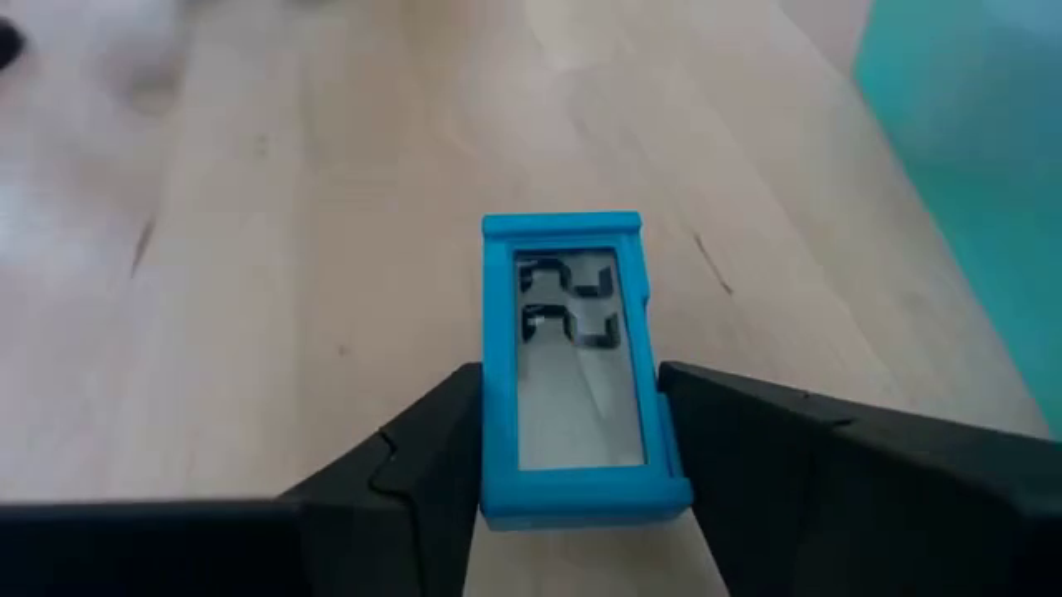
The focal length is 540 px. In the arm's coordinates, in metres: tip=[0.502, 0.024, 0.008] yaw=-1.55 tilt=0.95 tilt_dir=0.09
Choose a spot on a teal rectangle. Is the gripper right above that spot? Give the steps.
Teal rectangle: at (565, 360)
Going straight down, the gripper lands at: (581, 388)
Offset right in the image ≈ -0.003 m
Offset up in the image ≈ 0.002 m
Image right, in the arm's axes = (cos(yaw), sin(yaw)) = (cos(-1.55), sin(-1.55)) = (0.021, -1.000)
Image up, in the arm's axes = (-sin(yaw), cos(yaw)) = (1.000, 0.021)
Move = offset right × image right + offset up × image up = -0.003 × (0.021, -1.000) + 0.002 × (1.000, 0.021) = (0.002, 0.003) m
New position = tip + move = (0.502, 0.024) + (0.002, 0.003) = (0.504, 0.027) m
Length of the move = √(0.002² + 0.003²) = 0.004 m
Lined up (within 0.02 m)? 0.004 < 0.02, so yes
